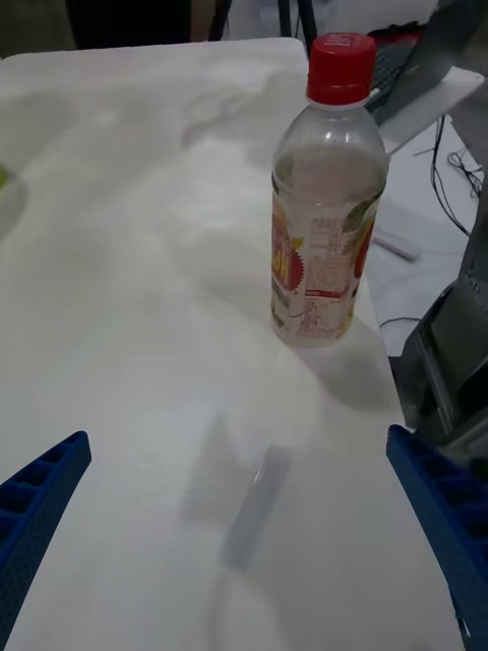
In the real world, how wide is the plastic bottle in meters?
about 0.061 m

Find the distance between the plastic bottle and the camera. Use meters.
about 0.212 m

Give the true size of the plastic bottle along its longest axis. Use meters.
about 0.205 m

